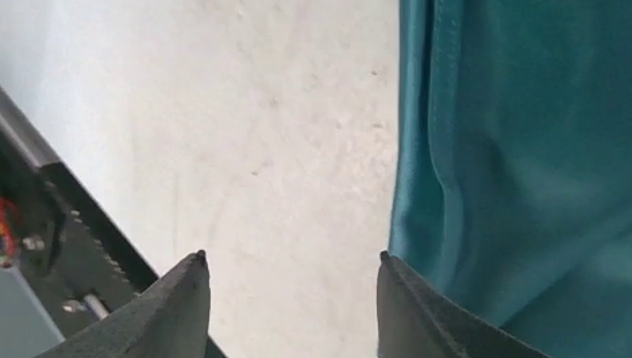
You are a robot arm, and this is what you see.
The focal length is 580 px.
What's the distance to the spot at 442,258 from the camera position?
roughly 8.0 in
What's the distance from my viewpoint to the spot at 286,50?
roughly 9.7 in
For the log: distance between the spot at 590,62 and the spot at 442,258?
roughly 3.1 in
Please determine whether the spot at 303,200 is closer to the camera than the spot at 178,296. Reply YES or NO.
NO
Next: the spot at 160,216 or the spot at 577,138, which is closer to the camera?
the spot at 577,138
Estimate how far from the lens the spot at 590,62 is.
roughly 6.5 in
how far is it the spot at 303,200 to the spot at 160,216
roughly 4.5 in
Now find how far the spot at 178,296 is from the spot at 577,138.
roughly 5.0 in
